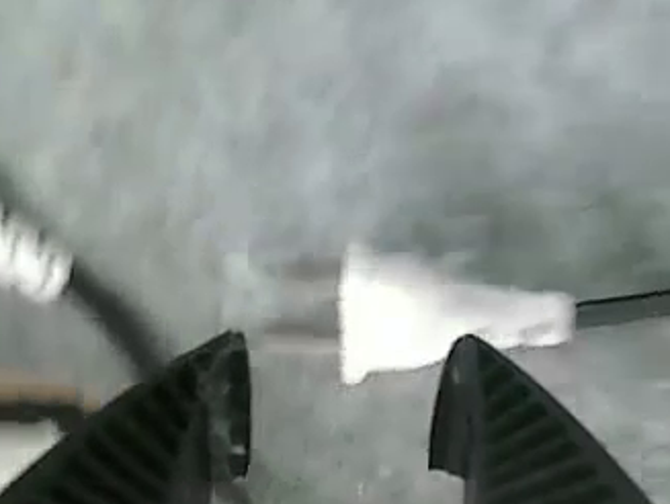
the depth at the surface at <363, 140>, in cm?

15.4

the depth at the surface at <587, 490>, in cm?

9.8

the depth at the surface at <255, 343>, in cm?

17.9

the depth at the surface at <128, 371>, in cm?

18.5

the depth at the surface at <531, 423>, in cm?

11.0

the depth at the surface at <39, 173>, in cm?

16.0

